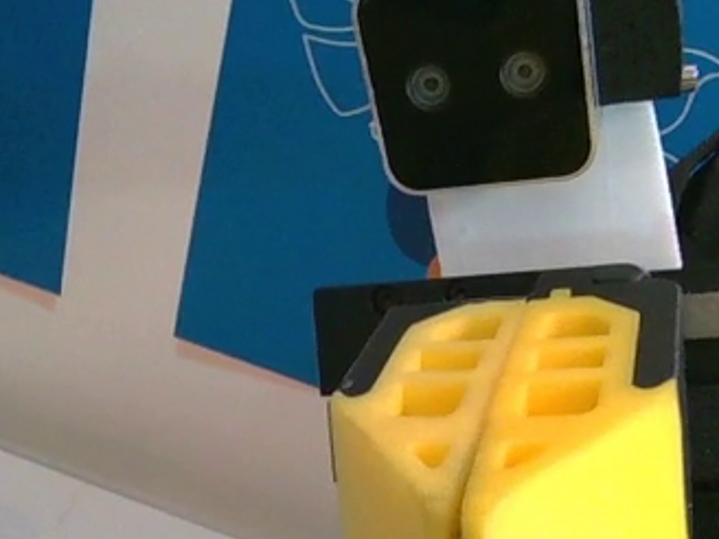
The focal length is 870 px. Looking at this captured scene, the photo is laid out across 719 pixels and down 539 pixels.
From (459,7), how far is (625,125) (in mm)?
40

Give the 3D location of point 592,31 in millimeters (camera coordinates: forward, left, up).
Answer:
(160, -43, 43)

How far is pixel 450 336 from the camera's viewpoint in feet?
0.482

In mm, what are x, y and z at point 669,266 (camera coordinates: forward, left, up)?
(179, -65, 1)

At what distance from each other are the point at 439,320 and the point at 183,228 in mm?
605

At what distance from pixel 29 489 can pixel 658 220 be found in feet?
2.204

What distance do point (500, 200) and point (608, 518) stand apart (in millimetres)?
87

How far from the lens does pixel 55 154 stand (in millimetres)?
746

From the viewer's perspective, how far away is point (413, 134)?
0.171m

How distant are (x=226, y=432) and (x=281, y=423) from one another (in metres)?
0.055

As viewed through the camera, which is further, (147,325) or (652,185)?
(147,325)

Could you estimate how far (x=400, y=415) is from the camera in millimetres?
121

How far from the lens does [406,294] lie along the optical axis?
0.180 metres

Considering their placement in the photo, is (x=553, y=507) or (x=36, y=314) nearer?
(x=553, y=507)

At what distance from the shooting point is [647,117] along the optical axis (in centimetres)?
16.8

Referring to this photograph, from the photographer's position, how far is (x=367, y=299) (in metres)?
0.182

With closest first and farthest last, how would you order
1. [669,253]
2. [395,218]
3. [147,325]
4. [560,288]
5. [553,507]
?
1. [553,507]
2. [560,288]
3. [669,253]
4. [395,218]
5. [147,325]

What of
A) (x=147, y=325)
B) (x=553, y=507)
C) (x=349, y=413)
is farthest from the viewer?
(x=147, y=325)

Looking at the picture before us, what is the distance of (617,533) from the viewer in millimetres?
103

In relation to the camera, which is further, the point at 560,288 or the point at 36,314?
the point at 36,314

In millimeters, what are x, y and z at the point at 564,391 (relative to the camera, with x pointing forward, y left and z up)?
(119, -29, -17)

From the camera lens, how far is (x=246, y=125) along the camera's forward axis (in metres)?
0.692

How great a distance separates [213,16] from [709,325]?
576 millimetres
